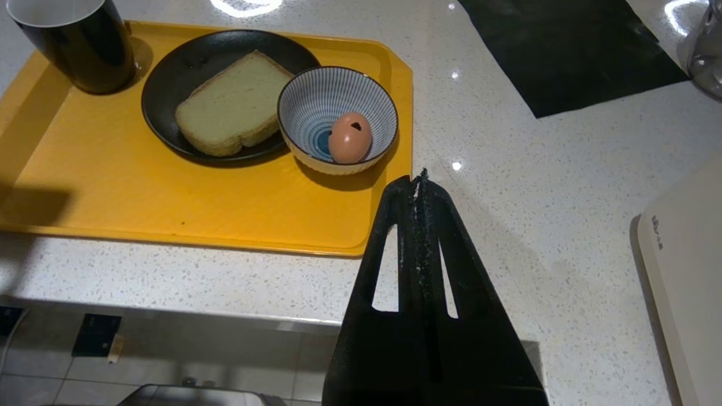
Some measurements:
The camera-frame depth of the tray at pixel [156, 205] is 382 millimeters.
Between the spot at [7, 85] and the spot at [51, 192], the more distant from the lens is the spot at [7, 85].
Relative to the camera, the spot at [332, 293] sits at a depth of 331 millimeters.
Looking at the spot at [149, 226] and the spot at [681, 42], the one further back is the spot at [681, 42].
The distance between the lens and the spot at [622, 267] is 370 millimeters.
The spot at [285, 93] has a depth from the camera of 376 millimeters.
